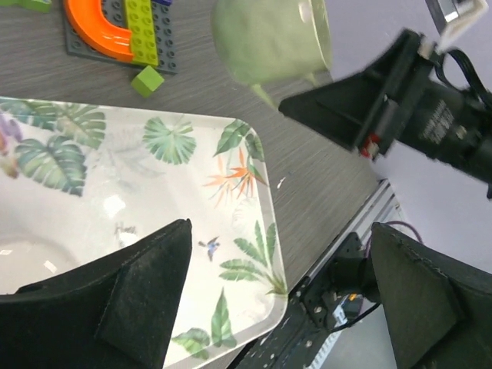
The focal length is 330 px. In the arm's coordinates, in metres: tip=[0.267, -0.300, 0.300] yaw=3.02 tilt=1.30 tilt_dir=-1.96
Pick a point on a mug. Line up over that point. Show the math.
Mug: pixel (270, 34)
Where the gripper would land: (97, 265)
Gap right in the picture ≈ 0.035 m
Gap up in the picture ≈ 0.164 m
Picture right, in the arm's axes = (cos(yaw), sin(yaw)) = (cos(3.02), sin(3.02)) = (-0.993, 0.121)
Picture up, in the arm's axes = (-sin(yaw), cos(yaw)) = (-0.121, -0.993)
Move = gap right * picture right + gap up * picture up = 0.035 * (-0.993, 0.121) + 0.164 * (-0.121, -0.993) = (-0.055, -0.159) m
New position = tip + move = (0.267, -0.300) + (-0.055, -0.159) = (0.212, -0.459) m
Distance to move = sqrt((-0.055)^2 + (-0.159)^2) = 0.168 m
Lined up to begin with (within 0.02 m)? 0.168 >= 0.02, so no
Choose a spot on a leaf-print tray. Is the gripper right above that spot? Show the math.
Leaf-print tray: pixel (83, 174)
Where the gripper would land: (97, 265)
Gap right in the picture ≈ -0.029 m
Gap up in the picture ≈ 0.090 m
Picture right, in the arm's axes = (cos(yaw), sin(yaw)) = (cos(3.02), sin(3.02)) = (-0.993, 0.121)
Picture up, in the arm's axes = (-sin(yaw), cos(yaw)) = (-0.121, -0.993)
Move = gap right * picture right + gap up * picture up = -0.029 * (-0.993, 0.121) + 0.090 * (-0.121, -0.993) = (0.018, -0.093) m
New position = tip + move = (0.267, -0.300) + (0.018, -0.093) = (0.285, -0.393) m
Distance to move = sqrt(0.018^2 + (-0.093)^2) = 0.095 m
Lined up (within 0.02 m)? 0.095 >= 0.02, so no
